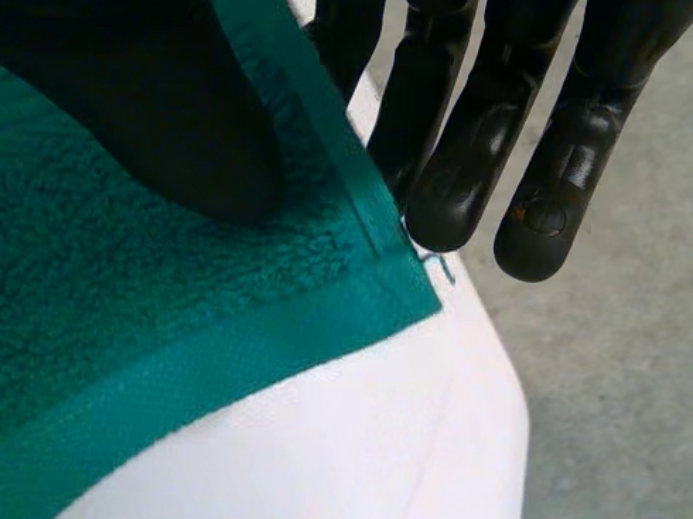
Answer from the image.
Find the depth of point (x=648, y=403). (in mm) 523 millimeters
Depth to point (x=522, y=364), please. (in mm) 556 millimeters
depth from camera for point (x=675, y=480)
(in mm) 539 millimeters
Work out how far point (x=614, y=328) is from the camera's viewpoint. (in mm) 511 millimeters
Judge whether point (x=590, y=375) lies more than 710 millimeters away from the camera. Nope
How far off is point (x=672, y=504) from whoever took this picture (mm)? 549 millimeters
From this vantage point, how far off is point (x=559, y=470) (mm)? 581 millimeters
